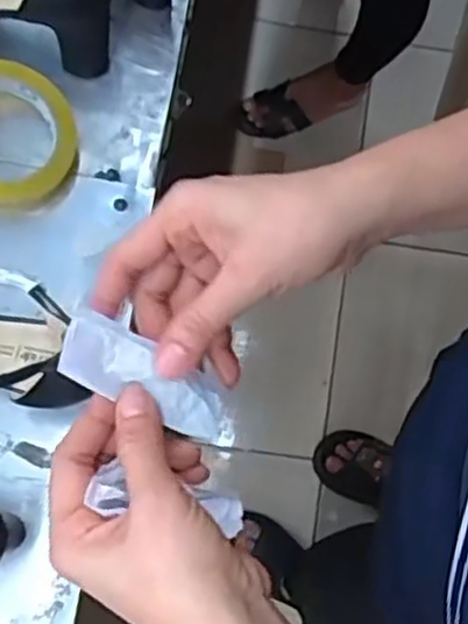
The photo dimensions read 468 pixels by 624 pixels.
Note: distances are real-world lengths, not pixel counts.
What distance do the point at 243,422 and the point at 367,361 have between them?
0.231 m

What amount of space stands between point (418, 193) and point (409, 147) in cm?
2.5

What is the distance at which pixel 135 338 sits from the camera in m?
0.369

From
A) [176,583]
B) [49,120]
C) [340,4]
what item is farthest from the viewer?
[340,4]

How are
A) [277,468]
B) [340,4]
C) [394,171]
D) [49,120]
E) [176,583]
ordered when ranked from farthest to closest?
[340,4], [277,468], [49,120], [394,171], [176,583]

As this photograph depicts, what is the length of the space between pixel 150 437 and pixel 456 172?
18.1cm

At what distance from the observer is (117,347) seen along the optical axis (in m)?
0.365

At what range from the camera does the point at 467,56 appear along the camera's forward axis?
1032mm

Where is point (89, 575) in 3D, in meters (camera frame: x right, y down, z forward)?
(-0.059, 0.108, 0.333)

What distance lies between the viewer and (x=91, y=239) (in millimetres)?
643

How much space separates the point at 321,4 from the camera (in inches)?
59.37

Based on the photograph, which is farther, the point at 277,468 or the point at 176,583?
the point at 277,468

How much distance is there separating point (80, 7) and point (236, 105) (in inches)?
38.46

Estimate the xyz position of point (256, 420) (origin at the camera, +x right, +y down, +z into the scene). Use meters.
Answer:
(0.039, 0.183, 1.345)

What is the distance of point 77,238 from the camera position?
645 millimetres

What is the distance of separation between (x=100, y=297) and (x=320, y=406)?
39.68 inches

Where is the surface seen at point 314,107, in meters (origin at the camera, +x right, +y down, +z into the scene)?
(0.147, -0.365, 1.448)

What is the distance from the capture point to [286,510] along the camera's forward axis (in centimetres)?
133.5

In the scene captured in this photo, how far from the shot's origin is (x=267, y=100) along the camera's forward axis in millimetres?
1465

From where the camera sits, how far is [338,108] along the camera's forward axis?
1.455 meters

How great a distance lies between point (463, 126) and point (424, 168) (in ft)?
0.116

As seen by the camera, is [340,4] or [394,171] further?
[340,4]
